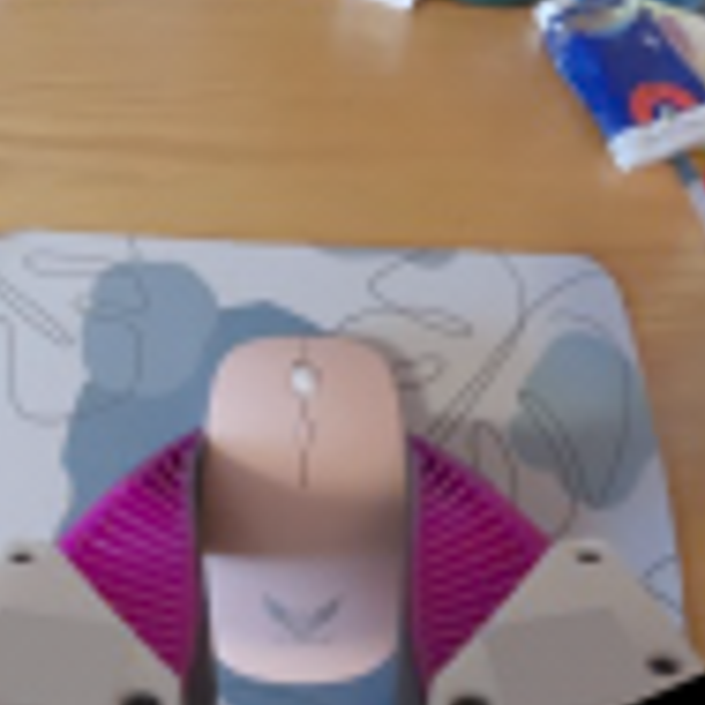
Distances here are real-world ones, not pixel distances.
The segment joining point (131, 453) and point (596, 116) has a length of 12.4 inches.
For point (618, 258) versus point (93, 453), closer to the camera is point (93, 453).
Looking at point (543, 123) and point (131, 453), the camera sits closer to point (131, 453).
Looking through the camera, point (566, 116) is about 14.6 inches away.
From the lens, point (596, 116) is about 14.1 inches away.
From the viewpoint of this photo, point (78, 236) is 11.3 inches away.
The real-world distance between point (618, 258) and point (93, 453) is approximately 10.7 inches.
